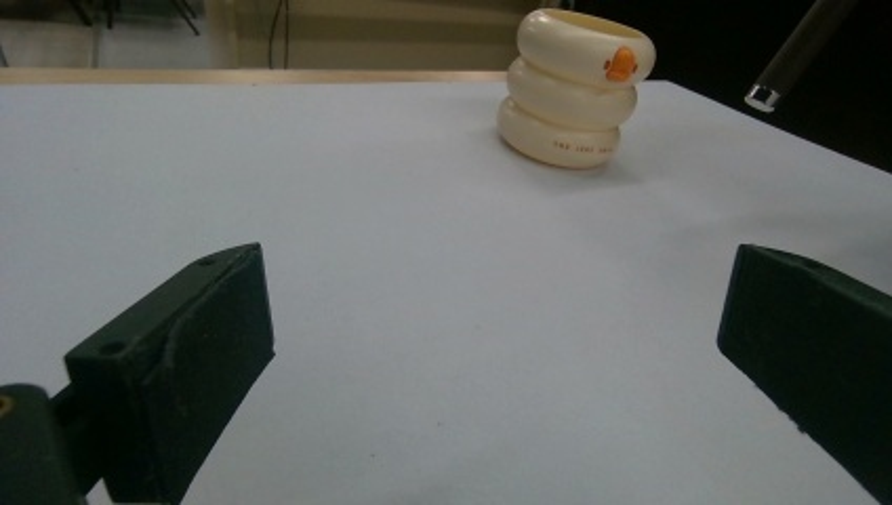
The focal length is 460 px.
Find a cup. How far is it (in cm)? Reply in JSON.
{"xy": [577, 89], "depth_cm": 32.1}
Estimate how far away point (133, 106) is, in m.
0.309
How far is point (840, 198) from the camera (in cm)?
40.8
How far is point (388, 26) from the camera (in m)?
1.558
